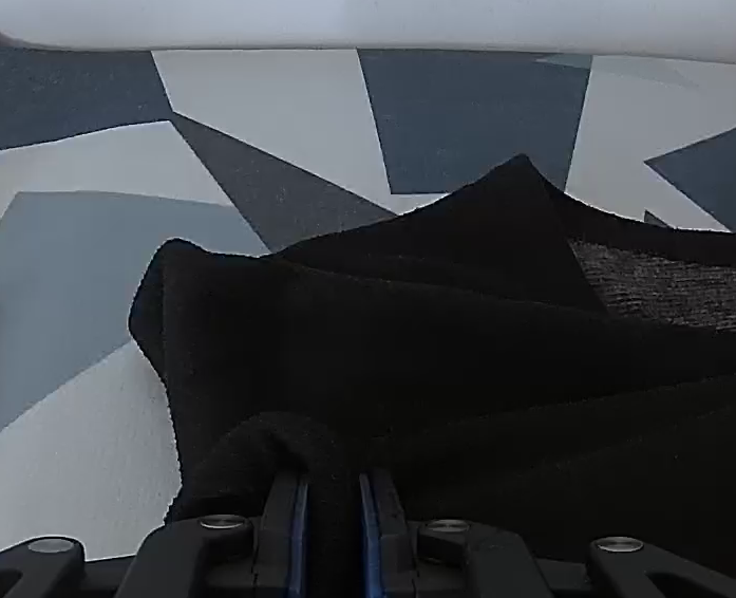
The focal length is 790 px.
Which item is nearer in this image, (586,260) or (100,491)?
(100,491)

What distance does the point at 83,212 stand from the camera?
26.3 centimetres

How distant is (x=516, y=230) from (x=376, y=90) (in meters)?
0.13

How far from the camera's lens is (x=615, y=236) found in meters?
0.25

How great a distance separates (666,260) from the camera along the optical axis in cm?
24.3

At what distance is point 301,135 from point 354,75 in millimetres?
55

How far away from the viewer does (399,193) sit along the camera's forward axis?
0.892 feet

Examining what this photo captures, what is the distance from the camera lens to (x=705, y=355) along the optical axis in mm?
188

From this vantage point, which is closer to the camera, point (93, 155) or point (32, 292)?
point (32, 292)

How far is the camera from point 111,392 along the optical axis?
0.671 feet

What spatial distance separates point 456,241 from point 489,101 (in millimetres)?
125

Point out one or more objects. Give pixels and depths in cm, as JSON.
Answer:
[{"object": "geometric-pattern cloth", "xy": [75, 263], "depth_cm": 24.3}, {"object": "black garment", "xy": [698, 390], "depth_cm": 17.2}]

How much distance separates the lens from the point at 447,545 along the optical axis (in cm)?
10.2

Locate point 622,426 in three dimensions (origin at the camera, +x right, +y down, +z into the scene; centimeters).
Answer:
(5.5, 2.7, 16.4)

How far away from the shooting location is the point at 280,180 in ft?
0.91

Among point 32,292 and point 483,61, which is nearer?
point 32,292

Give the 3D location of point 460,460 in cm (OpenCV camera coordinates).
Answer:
(1.9, 3.3, 15.9)

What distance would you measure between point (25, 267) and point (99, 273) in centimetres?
2.8
